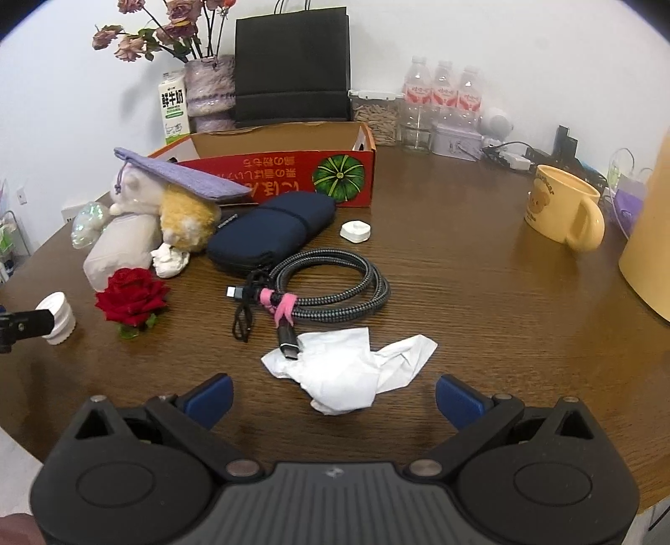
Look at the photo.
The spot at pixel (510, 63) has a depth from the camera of 50.2 cm.
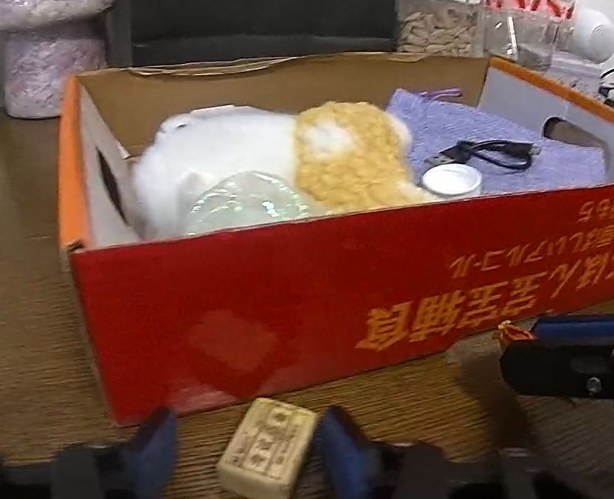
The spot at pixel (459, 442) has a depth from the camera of 16.9 cm.
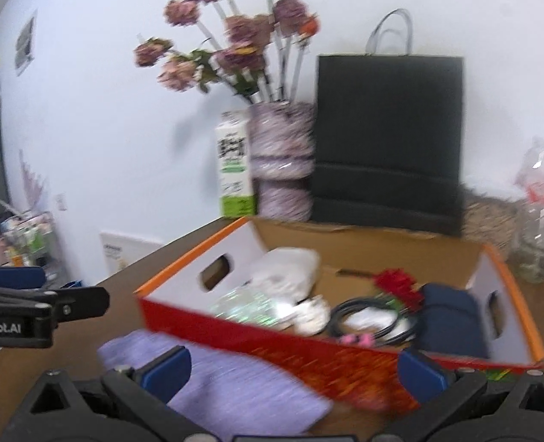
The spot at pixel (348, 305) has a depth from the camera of 33.1 cm.
